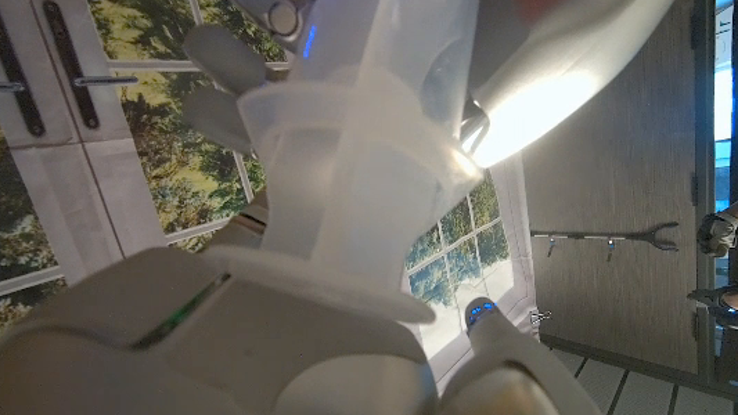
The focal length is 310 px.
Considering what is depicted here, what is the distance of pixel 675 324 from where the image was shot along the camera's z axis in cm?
153.7

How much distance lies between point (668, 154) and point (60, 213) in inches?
79.89

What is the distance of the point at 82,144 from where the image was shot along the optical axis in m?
0.352

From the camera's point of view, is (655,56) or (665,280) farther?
(665,280)

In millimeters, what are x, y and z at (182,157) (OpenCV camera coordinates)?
(-242, -60, 412)

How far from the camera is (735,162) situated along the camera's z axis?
1.278m

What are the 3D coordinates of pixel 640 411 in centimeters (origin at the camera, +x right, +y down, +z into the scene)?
(134.5, 93.6, 146.6)

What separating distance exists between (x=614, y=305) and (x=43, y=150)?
7.574 feet

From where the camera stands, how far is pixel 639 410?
1.474 m

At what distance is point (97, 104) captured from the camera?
1.187 ft

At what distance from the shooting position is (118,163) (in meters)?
0.371

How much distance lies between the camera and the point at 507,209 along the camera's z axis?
2.881 feet

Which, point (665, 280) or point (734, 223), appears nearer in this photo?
point (734, 223)

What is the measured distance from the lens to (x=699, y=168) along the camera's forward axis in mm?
1342

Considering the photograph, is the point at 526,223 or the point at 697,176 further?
the point at 697,176

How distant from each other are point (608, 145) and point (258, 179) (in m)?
1.790

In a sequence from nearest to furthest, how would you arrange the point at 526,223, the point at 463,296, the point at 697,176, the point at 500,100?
the point at 500,100, the point at 463,296, the point at 526,223, the point at 697,176

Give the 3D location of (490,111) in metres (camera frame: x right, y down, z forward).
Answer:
(0.042, -0.030, 0.108)

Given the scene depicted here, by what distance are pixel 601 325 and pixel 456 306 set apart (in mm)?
1661

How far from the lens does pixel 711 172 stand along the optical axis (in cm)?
132.0

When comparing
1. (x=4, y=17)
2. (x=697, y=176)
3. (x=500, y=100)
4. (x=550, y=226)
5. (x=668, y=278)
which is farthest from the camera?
(x=550, y=226)

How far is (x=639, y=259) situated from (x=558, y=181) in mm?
539

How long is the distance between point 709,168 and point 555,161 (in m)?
0.610
